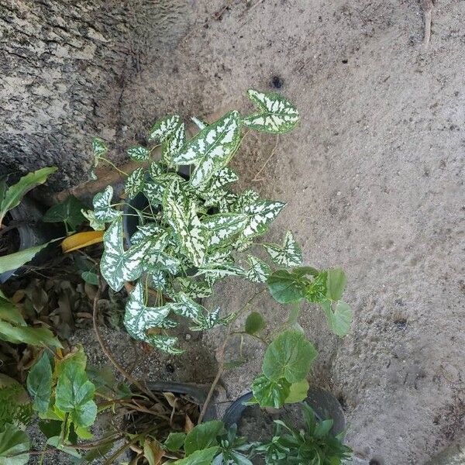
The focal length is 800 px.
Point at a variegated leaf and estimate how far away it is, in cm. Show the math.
Position in the image: (185, 223)
Endpoints: (169, 185), (202, 262)
Apparent span = sqrt((202 - 169)**2 + (262 - 185)**2) = 84 px
Real span ~ 14.6 cm
Distance from the camera = focal length * real span / apparent span = 800 * 14.6 / 84 = 139.0 cm
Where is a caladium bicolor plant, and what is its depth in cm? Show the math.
Position in the image: (194, 222)
Endpoints: (142, 340), (252, 89)
Apparent span = sqrt((252 - 142)**2 + (340 - 89)**2) = 274 px
Real span ~ 51.9 cm
Distance from the camera = focal length * real span / apparent span = 800 * 51.9 / 274 = 151.5 cm
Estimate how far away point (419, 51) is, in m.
1.674
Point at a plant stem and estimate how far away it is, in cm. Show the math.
Position in the image: (222, 356)
Endpoints: (198, 422), (264, 287)
Apparent span = sqrt((264 - 198)**2 + (422 - 287)**2) = 150 px
Real span ~ 32.0 cm
Distance from the camera = focal length * real span / apparent span = 800 * 32.0 / 150 = 170.7 cm
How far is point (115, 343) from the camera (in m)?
1.952
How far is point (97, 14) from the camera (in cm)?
162.5
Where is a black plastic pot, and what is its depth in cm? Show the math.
Position in the image: (314, 400)
Endpoints: (225, 411), (342, 409)
Apparent span = sqrt((342 - 225)**2 + (411 - 409)**2) = 117 px
Real span ~ 24.0 cm
Distance from the camera = focal length * real span / apparent span = 800 * 24.0 / 117 = 164.1 cm
